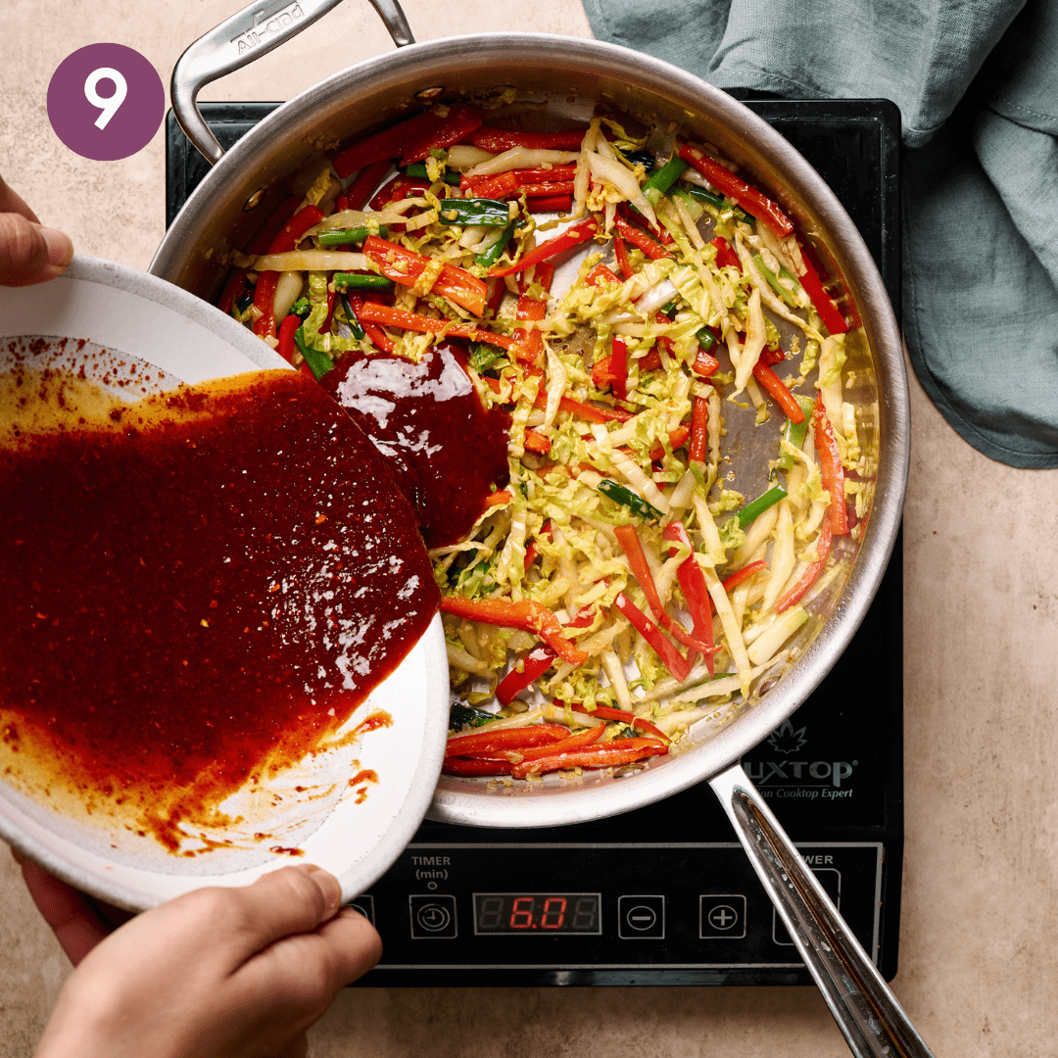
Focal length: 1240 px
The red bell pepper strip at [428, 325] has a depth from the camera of 18.4 inches.
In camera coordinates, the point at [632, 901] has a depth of 18.8 inches.
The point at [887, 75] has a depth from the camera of 18.8 inches.
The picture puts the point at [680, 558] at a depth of 18.5 inches.
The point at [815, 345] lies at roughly 18.5 inches from the camera.
